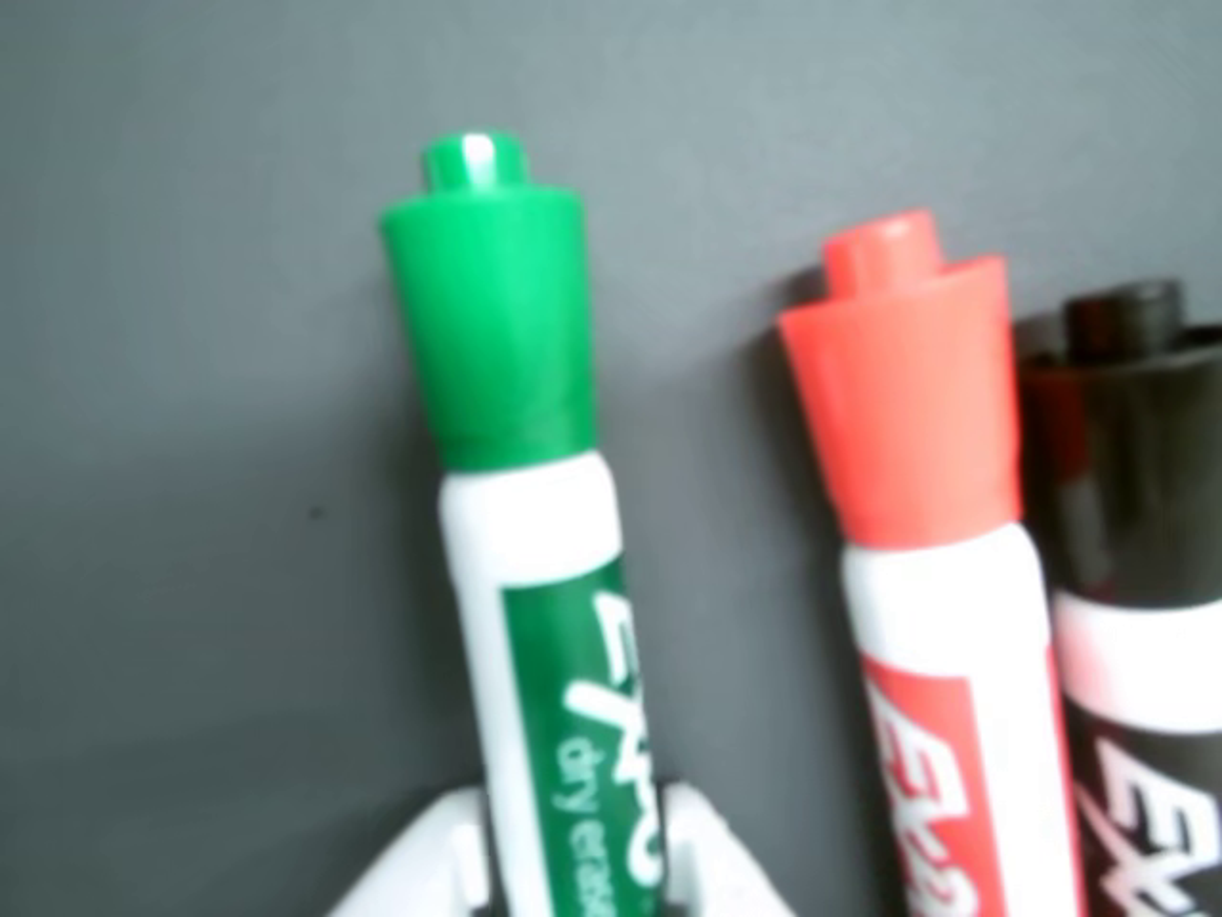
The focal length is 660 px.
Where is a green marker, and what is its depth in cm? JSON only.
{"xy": [485, 249], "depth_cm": 4.9}
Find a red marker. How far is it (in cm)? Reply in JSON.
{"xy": [902, 362], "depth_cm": 5.5}
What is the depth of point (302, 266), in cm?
7.0
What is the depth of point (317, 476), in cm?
7.6
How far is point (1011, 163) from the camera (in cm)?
6.5
